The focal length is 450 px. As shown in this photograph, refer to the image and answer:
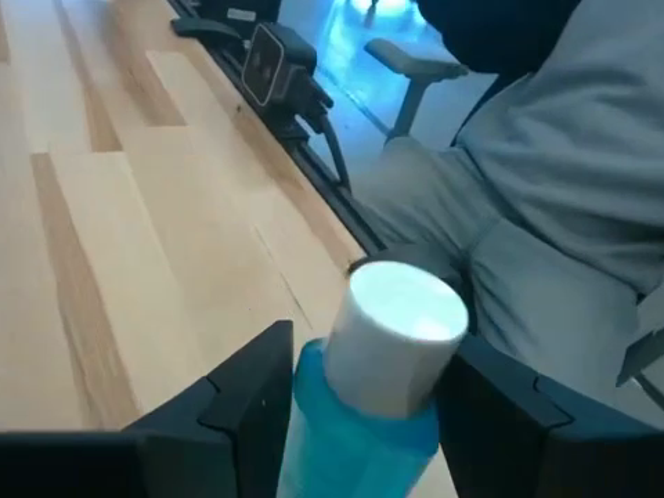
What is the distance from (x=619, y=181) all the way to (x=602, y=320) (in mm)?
188

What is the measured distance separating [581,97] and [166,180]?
526mm

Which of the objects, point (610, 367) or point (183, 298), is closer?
point (183, 298)

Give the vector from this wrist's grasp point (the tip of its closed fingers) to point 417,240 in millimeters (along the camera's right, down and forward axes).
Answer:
(122, -34, 577)

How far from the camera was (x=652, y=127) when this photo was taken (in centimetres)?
51.8

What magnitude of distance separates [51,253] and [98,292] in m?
0.03

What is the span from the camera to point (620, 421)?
61mm

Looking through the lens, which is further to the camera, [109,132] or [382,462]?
[109,132]

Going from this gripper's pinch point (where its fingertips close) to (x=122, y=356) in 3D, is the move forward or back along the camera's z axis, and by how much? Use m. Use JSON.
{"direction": "forward", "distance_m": 0.049}

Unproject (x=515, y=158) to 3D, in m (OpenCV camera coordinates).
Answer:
(0.251, -0.124, 0.622)

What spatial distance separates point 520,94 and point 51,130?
58.7 cm

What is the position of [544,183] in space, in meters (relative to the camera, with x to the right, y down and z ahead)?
(0.284, -0.088, 0.608)

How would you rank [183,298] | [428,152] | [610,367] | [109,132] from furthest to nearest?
[428,152] > [610,367] > [109,132] > [183,298]

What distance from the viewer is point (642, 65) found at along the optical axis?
0.51 metres

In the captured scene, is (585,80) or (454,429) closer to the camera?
(454,429)

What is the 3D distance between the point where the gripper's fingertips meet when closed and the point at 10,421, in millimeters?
112

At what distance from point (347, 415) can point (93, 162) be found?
8.37 inches

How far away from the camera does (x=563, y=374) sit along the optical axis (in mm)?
572

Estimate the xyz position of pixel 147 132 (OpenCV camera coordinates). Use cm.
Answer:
(-11.4, -7.2, 27.2)

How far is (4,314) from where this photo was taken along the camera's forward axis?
15.6 centimetres

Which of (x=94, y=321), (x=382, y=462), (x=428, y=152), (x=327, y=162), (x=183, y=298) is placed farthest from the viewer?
(x=428, y=152)

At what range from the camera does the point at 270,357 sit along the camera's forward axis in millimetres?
82

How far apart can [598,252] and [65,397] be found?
0.64m

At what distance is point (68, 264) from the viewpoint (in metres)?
0.18

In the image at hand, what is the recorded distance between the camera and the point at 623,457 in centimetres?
4.6

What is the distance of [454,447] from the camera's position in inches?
3.38

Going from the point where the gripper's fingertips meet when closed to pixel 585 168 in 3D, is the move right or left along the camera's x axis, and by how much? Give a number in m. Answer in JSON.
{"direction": "right", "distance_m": 0.308}
